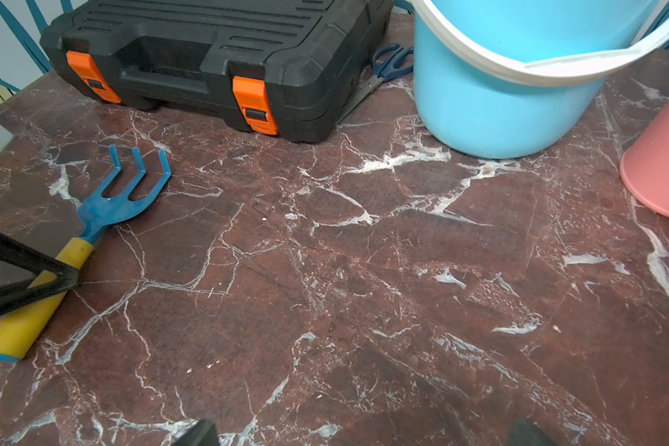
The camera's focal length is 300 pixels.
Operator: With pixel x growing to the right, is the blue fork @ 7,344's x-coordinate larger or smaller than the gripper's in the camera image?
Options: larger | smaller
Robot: smaller
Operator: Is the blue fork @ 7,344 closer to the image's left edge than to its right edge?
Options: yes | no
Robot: yes
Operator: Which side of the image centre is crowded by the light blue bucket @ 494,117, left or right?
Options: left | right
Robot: right
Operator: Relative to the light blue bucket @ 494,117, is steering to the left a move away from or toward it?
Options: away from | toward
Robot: away from
